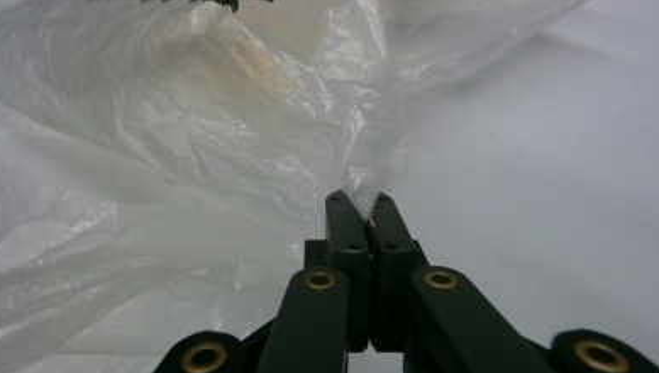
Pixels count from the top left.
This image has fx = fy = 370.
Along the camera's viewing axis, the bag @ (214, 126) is 19.3 cm out.
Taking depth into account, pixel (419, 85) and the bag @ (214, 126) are 12.5 cm apart.
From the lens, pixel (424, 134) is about 20.8 cm away.
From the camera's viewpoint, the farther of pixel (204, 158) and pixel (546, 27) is pixel (546, 27).
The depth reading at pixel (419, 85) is 22.7 cm.
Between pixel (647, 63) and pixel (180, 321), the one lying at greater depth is pixel (647, 63).
